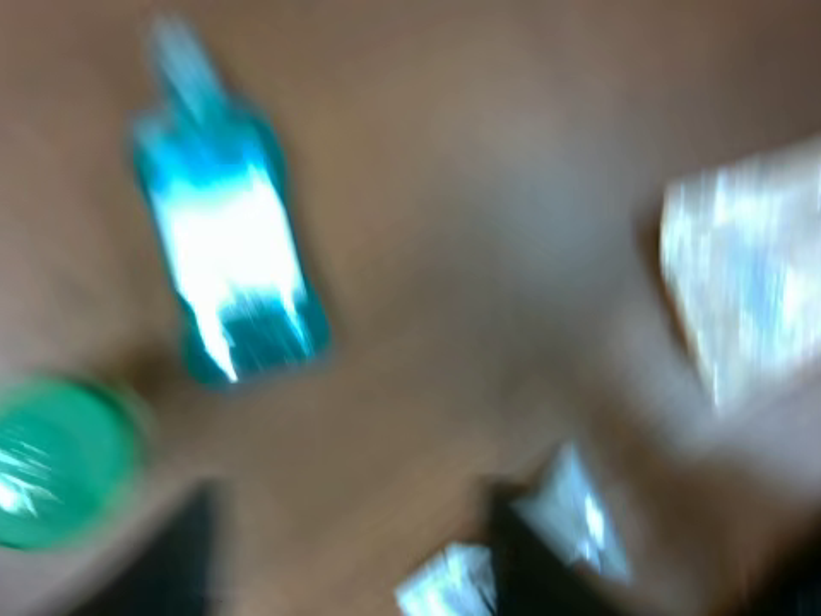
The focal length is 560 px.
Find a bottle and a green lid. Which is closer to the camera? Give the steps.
Bottle: at (206, 148), depth ~ 29.4 cm
Green lid: at (47, 444), depth ~ 21.7 cm
Compare the depths: 21.7 < 29.4
Closer to the camera: green lid
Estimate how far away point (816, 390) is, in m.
0.423
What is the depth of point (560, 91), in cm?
38.0
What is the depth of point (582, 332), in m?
0.375
